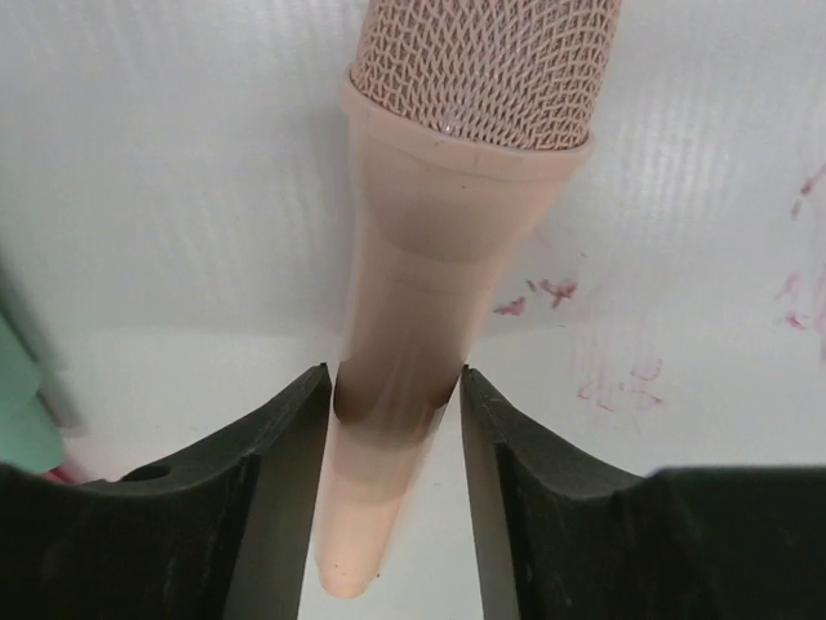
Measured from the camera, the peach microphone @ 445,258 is 112 mm away.
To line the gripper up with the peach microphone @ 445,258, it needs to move 13 mm right.
